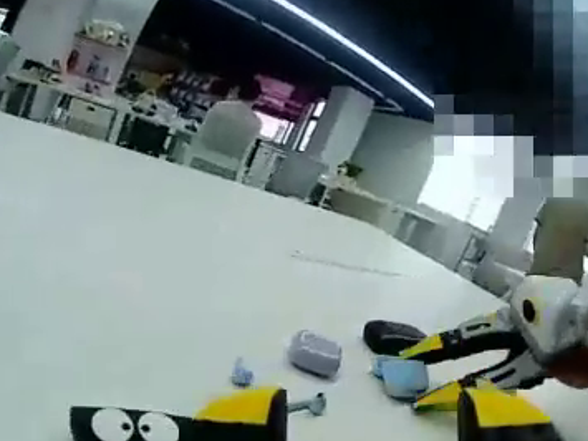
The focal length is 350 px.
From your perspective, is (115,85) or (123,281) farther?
(115,85)

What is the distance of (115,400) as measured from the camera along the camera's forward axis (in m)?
0.179

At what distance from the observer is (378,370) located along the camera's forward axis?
0.316 meters

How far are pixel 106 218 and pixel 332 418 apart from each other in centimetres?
38.9

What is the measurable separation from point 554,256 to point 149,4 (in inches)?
172.61

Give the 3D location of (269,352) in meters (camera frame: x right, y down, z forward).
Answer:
(-0.027, 0.120, 0.306)

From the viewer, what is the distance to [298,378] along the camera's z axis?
28.0 centimetres

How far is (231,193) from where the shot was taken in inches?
37.89

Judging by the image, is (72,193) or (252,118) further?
(252,118)

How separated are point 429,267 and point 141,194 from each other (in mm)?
836

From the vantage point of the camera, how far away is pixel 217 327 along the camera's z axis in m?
0.316

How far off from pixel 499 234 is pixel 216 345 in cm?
479.5

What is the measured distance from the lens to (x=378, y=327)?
1.271ft

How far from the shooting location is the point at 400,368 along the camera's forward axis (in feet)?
0.989

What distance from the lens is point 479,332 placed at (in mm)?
301

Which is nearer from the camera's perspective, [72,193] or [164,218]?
[72,193]

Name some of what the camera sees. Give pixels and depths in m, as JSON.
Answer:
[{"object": "grey case", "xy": [315, 352], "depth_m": 0.294}, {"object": "tabletop", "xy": [83, 287], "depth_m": 0.276}, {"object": "earbud", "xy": [310, 405], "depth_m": 0.242}]

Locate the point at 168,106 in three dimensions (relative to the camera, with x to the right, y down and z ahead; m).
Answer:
(-1.349, -1.147, 3.329)
